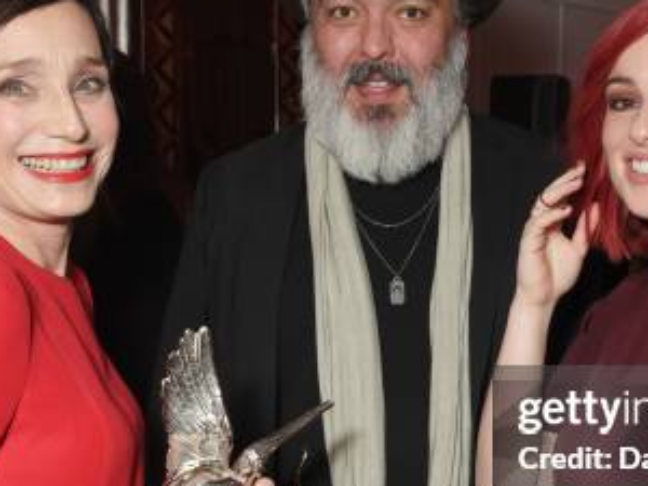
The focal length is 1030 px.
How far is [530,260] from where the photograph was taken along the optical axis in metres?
1.97

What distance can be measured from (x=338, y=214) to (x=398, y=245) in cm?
18

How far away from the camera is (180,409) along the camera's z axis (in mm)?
1273

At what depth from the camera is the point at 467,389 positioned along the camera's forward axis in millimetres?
2198

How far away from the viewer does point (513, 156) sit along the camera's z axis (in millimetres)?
2485

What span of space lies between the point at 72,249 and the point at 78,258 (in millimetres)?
88

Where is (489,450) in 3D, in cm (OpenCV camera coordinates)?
(33, 42, 206)

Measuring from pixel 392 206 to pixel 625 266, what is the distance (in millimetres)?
929

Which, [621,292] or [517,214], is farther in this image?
[517,214]

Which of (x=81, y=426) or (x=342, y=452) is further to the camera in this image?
(x=342, y=452)

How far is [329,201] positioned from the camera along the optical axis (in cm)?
238

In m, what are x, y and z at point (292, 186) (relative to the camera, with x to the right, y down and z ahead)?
(-0.07, -0.13, 2.42)

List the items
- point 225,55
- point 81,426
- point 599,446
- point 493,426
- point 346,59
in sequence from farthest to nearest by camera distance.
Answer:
1. point 225,55
2. point 346,59
3. point 493,426
4. point 599,446
5. point 81,426

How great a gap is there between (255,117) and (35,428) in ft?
8.67

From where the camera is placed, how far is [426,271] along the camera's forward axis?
238cm

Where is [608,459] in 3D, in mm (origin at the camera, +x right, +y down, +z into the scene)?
(469, 356, 1674)

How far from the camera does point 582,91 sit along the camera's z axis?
194 cm

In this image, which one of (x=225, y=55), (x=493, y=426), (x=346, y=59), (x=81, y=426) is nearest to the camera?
(x=81, y=426)

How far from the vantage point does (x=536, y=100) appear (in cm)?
334

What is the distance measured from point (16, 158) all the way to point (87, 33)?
0.20m

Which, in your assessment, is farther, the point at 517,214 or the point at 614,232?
the point at 517,214

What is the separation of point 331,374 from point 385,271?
1.02 ft

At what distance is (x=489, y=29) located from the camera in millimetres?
4848
